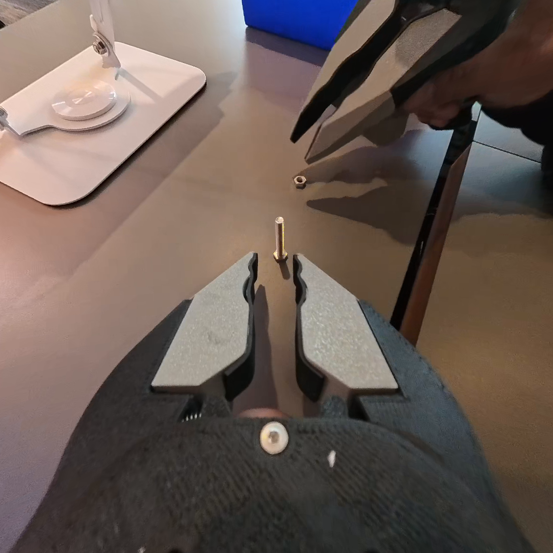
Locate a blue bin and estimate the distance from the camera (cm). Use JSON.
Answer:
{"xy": [287, 24], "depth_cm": 29.6}

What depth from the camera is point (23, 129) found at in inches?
8.93

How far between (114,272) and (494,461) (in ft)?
0.906

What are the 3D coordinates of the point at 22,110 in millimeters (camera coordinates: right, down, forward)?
(-263, -171, 239)

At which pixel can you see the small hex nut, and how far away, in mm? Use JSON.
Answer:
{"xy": [298, 180], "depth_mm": 215}

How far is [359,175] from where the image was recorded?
219 millimetres

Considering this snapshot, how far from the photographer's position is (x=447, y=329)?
164 millimetres

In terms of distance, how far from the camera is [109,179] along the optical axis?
21.3 centimetres

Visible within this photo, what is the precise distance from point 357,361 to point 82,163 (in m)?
0.282

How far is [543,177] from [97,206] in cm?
41.0

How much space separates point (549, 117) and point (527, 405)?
0.669 feet

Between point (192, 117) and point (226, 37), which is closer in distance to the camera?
point (192, 117)

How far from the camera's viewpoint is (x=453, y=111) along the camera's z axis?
0.175m

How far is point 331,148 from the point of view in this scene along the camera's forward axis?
16.8 centimetres

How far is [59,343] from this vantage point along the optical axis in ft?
0.513

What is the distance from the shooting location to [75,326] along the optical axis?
161 millimetres

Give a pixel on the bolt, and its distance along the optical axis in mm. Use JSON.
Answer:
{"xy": [279, 239], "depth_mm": 161}

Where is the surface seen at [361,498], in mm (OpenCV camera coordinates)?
(15, 40, 42)

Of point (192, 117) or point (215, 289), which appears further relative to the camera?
point (192, 117)
